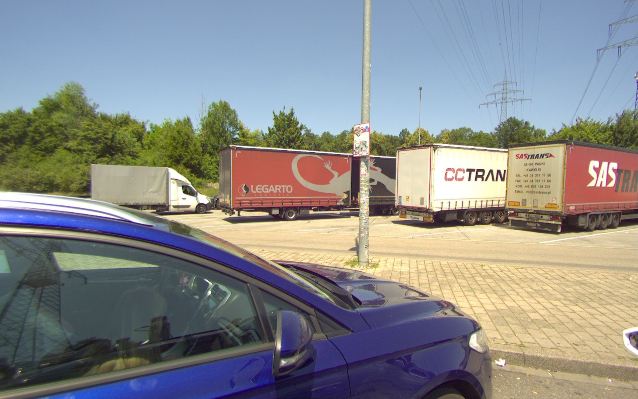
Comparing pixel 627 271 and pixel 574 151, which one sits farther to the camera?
pixel 574 151

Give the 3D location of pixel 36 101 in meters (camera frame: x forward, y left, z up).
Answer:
(50.93, 44.37, 14.95)

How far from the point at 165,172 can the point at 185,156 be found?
15.0m

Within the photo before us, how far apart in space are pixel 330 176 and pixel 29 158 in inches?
1422

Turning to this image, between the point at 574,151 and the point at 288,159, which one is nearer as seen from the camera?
the point at 574,151

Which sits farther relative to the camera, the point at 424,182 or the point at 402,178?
the point at 402,178

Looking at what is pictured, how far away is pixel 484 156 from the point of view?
17.8m

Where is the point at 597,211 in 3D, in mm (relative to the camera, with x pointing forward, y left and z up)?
(13553, -11451, -372)

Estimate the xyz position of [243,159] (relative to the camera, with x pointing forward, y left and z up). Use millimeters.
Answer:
(17594, 4177, 2213)

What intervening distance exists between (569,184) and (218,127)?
3639 cm

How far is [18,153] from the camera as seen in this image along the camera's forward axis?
3674cm

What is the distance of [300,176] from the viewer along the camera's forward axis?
63.4 ft

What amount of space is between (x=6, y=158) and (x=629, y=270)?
166 feet

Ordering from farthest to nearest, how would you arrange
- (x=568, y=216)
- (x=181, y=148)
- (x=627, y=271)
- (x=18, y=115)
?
(x=18, y=115), (x=181, y=148), (x=568, y=216), (x=627, y=271)

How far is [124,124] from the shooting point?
142 ft

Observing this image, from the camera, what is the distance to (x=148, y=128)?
4648 centimetres

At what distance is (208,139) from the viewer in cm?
4133

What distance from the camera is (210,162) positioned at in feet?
135

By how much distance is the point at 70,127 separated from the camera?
37.0 meters

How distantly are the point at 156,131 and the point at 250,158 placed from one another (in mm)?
32245

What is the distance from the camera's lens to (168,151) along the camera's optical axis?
121ft

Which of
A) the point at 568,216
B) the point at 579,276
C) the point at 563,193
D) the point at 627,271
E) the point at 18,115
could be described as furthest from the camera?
the point at 18,115

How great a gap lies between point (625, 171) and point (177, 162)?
3734 centimetres
